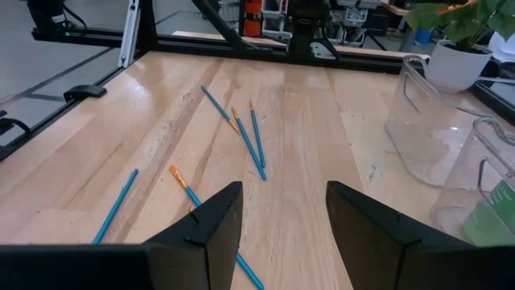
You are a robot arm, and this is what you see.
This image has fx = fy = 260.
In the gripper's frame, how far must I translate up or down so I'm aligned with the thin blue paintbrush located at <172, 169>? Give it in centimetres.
The gripper's vertical error to the thin blue paintbrush located at <172, 169>, expressed in its own frame, is 7.7cm down.

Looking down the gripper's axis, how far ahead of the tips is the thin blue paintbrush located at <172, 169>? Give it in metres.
Along the gripper's pointing direction, the thin blue paintbrush located at <172, 169> lies ahead of the fingertips by 0.181m.

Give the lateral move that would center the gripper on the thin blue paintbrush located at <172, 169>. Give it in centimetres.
The left-right offset of the thin blue paintbrush located at <172, 169> with respect to the end effector is 11.3cm to the left.

